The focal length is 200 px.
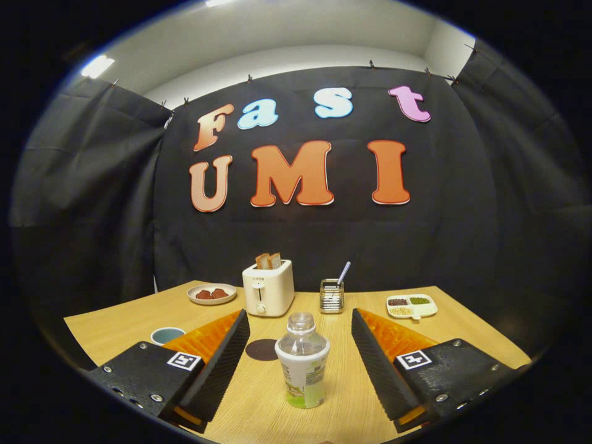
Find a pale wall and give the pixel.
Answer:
(296, 65)

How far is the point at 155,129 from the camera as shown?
1044 mm

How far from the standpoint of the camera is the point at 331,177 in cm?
74.0

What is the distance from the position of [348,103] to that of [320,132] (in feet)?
0.780

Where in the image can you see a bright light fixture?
(98,66)

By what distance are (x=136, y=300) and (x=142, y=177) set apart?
0.875 meters

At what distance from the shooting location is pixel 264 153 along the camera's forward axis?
0.816m

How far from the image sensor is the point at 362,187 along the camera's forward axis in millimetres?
711

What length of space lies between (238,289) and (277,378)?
549mm

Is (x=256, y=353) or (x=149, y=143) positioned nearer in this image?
(x=256, y=353)

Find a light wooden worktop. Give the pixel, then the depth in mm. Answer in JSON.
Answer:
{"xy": [457, 326], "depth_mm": 304}

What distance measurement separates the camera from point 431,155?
654mm

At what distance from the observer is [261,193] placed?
0.809m

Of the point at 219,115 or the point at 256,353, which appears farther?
the point at 219,115

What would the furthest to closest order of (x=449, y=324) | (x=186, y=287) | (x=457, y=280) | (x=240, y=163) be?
(x=240, y=163), (x=186, y=287), (x=457, y=280), (x=449, y=324)

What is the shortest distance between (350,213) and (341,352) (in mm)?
534

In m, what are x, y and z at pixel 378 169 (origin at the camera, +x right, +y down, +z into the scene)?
(0.312, -0.229, 0.700)

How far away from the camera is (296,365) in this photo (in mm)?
167

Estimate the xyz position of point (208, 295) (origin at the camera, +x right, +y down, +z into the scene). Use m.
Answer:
(-0.321, 0.299, 0.640)

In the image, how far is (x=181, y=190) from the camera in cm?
98.7
